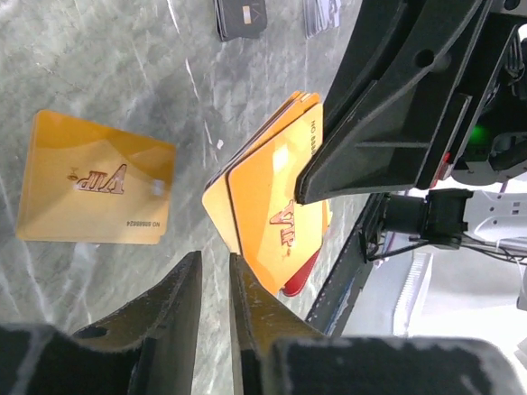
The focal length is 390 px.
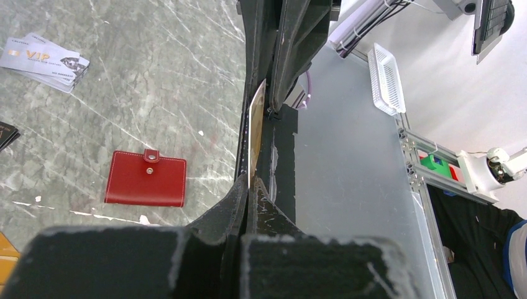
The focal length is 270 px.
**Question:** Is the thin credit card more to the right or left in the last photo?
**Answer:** left

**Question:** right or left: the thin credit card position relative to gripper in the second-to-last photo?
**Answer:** left

